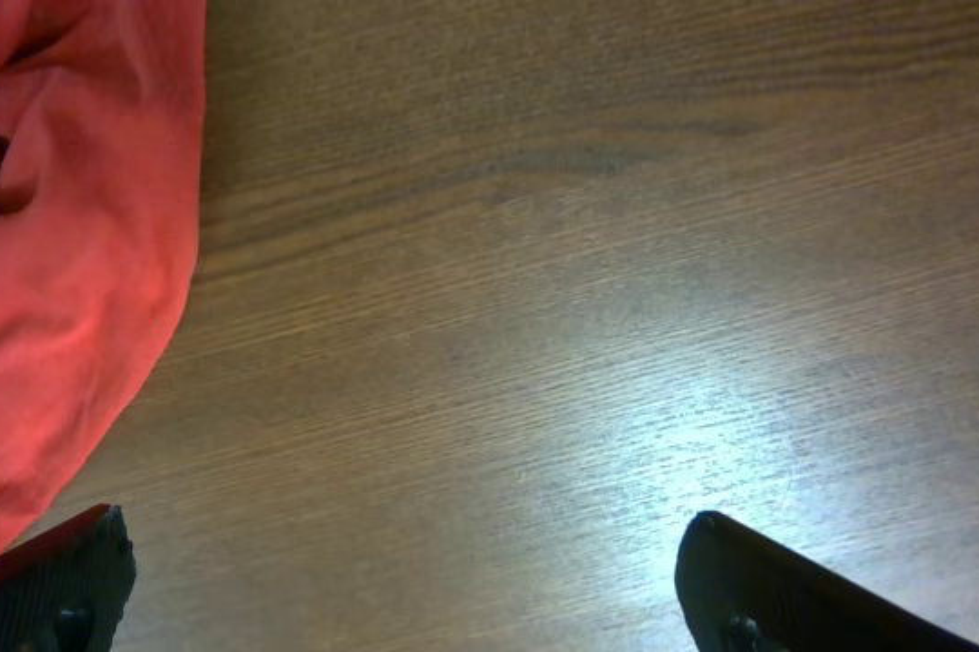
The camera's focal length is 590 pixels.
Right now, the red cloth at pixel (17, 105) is 0.206 m from the gripper tips.
